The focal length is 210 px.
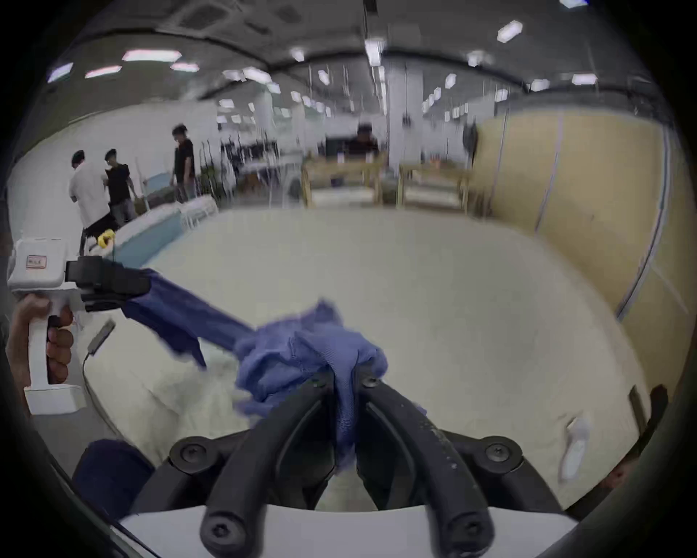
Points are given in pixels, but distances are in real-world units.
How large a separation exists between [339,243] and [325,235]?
12.6cm

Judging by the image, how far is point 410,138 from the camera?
5194mm

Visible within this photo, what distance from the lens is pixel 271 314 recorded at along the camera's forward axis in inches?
19.51

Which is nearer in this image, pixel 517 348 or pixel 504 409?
pixel 504 409

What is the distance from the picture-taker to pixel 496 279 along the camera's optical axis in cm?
63.5

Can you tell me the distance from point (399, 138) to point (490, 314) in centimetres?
664.1

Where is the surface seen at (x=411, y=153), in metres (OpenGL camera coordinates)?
(1.953, 3.906, -5.454)

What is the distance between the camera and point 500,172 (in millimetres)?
1688

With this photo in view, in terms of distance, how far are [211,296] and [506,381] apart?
80.9 cm

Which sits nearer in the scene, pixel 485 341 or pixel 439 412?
pixel 439 412

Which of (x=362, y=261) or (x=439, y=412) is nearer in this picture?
(x=439, y=412)

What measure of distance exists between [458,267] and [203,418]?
0.862 m

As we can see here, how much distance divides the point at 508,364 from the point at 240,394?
559 millimetres

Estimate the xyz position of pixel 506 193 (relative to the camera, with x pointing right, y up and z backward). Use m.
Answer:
(1.653, 0.907, -1.622)

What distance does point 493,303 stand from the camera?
0.523 metres

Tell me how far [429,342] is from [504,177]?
228.8 cm

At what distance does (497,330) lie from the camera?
0.433m

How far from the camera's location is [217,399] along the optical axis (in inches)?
11.62

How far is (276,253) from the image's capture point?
79.9 cm

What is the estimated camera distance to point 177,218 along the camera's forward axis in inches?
33.40

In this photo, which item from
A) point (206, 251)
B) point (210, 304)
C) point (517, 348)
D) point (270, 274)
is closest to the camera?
point (517, 348)

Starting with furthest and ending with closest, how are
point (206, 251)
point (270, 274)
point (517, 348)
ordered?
point (206, 251)
point (270, 274)
point (517, 348)

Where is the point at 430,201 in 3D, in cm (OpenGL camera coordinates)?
(79.3, 75.4, -181.0)
